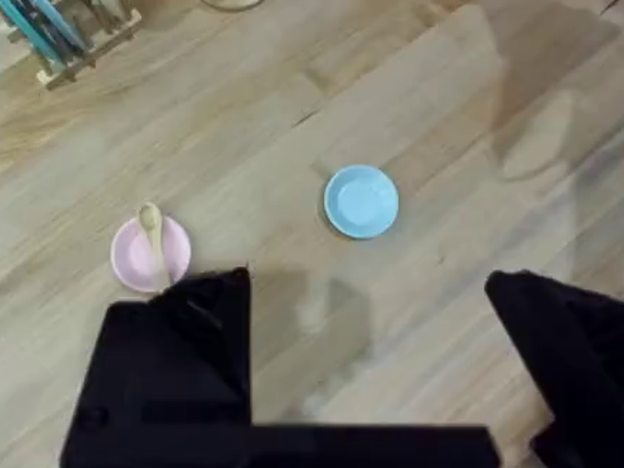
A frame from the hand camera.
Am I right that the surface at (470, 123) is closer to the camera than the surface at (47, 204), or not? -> no
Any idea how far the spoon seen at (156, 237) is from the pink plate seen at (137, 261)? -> I get 31 mm.
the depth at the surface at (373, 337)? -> Close to 546 mm.
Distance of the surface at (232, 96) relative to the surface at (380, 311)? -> roughly 279 mm
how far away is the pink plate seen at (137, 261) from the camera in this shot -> It's 508 mm away.
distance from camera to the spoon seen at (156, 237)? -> Depth: 512 mm.
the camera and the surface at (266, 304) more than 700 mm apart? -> no
